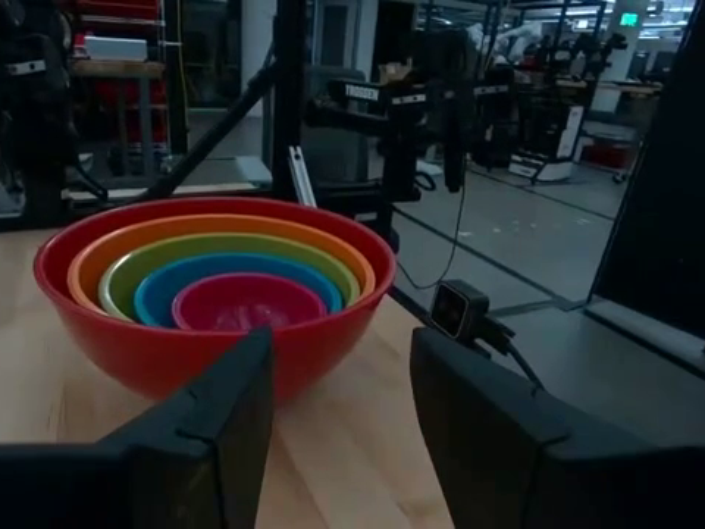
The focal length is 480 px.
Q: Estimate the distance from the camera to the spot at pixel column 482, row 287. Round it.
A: 2.6 metres
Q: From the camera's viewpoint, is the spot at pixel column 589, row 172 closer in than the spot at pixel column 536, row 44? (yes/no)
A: no
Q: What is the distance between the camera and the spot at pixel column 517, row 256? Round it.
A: 3.1 metres
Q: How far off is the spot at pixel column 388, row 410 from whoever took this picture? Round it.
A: 0.4 metres
